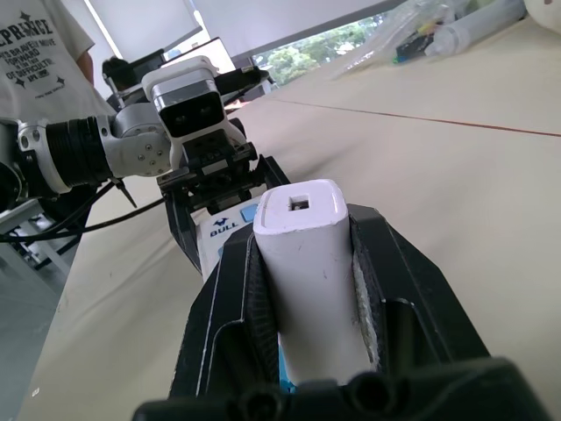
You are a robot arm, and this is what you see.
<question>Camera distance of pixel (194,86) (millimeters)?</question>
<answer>Approximately 208 mm.</answer>
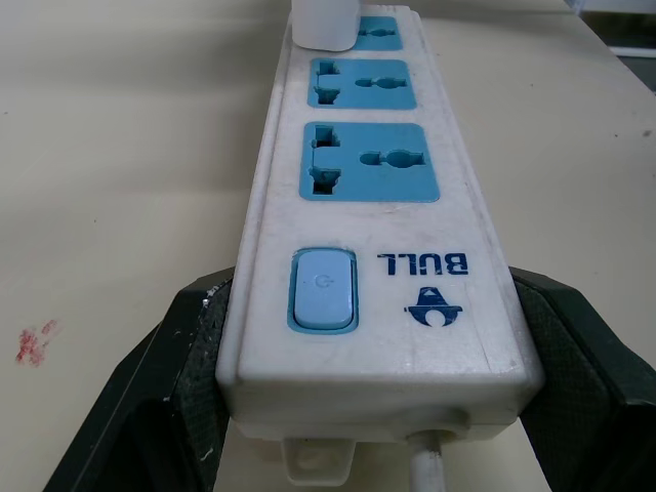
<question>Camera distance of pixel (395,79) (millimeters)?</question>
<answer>Approximately 129 mm.</answer>
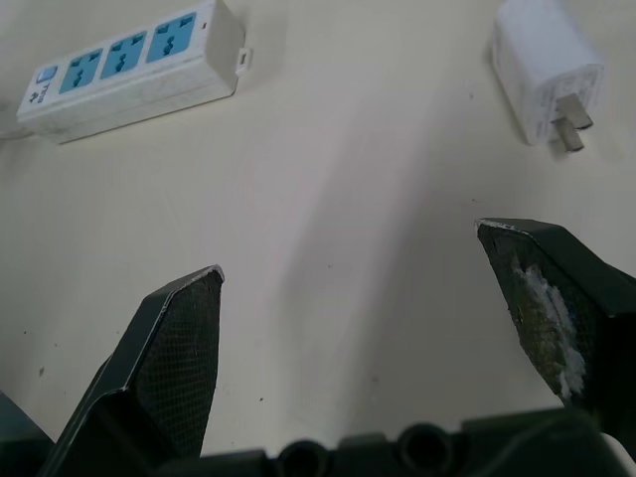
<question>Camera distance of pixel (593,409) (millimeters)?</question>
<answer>Approximately 63 mm.</answer>
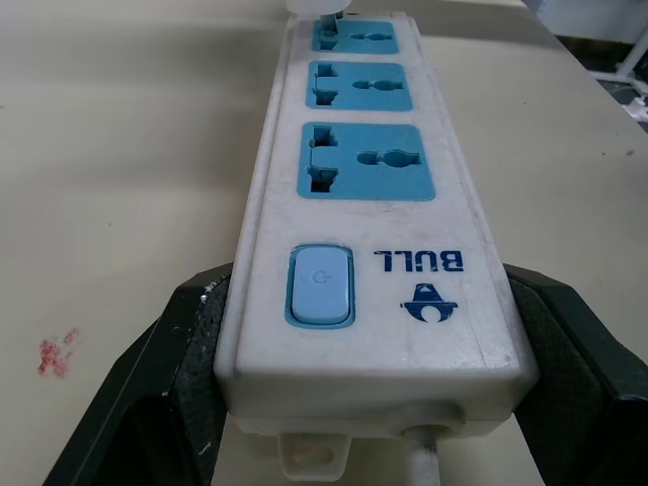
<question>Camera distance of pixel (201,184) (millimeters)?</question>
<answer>Approximately 137 mm.</answer>
